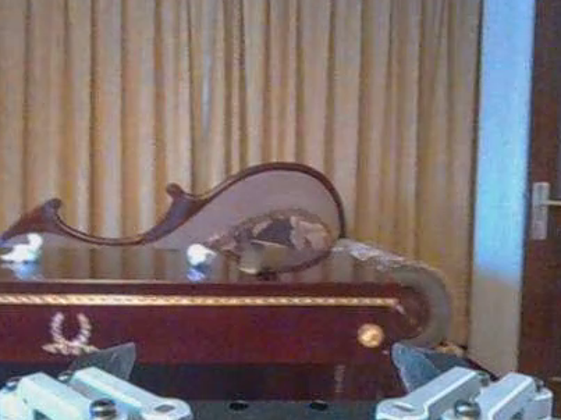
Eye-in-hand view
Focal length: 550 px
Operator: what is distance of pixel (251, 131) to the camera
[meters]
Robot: 3.09 meters, roughly.
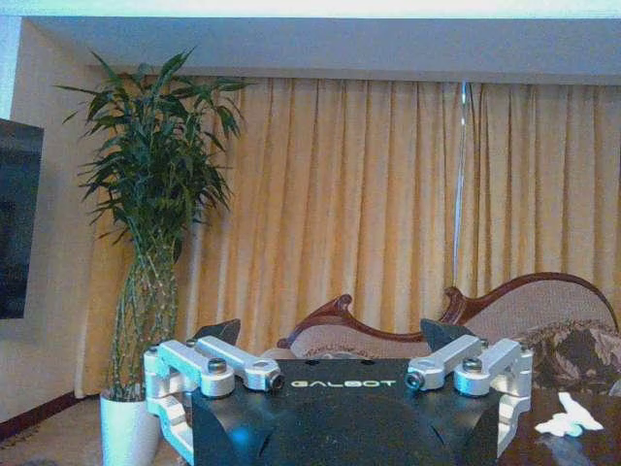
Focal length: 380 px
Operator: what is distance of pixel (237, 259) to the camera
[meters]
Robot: 2.58 meters, roughly.
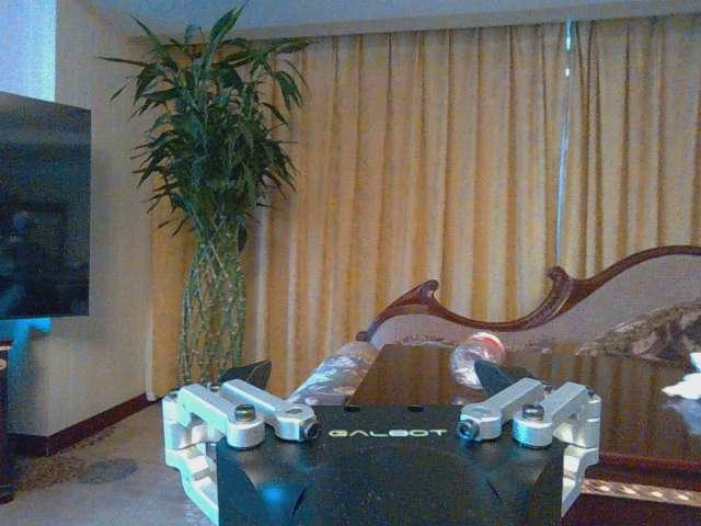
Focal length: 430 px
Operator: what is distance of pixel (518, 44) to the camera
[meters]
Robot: 2.41 meters, roughly.
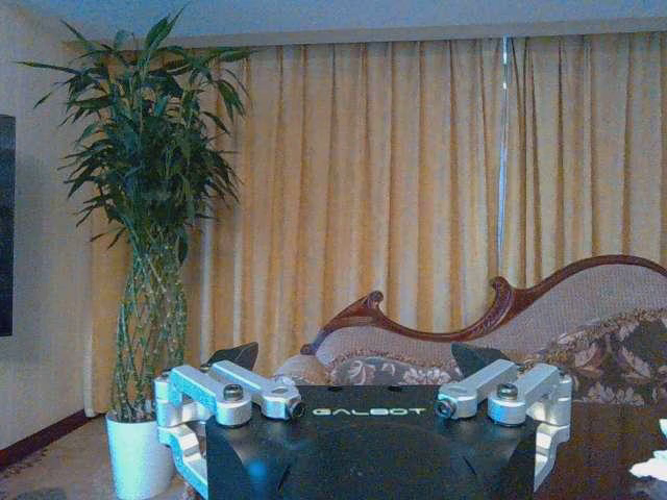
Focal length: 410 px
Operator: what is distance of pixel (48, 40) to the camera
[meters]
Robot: 2.20 meters, roughly.
